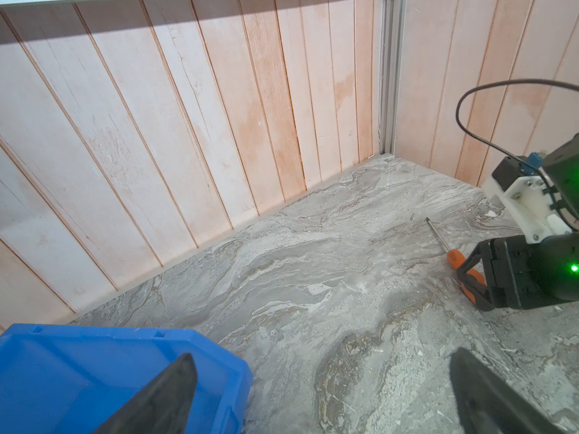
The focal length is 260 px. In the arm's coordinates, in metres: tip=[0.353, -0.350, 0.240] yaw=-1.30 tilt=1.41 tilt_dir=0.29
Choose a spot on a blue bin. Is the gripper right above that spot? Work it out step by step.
Blue bin: at (54, 377)
Where the gripper would land: below the picture
Gap right in the picture ≈ -0.323 m
Gap up in the picture ≈ 0.091 m
Picture right, in the arm's axes = (cos(yaw), sin(yaw)) = (cos(-1.30), sin(-1.30)) = (0.267, -0.964)
Picture up, in the arm's axes = (-sin(yaw), cos(yaw)) = (0.964, 0.267)
Move = gap right · picture right + gap up · picture up = -0.323 · (0.267, -0.964) + 0.091 · (0.964, 0.267) = (0.001, 0.336) m
Target = tip + move = (0.353, -0.350) + (0.001, 0.336) = (0.354, -0.014) m
Length of the move = √(0.001² + 0.336²) = 0.336 m
Lined up (within 0.02 m)? 0.336 ≥ 0.02, so no
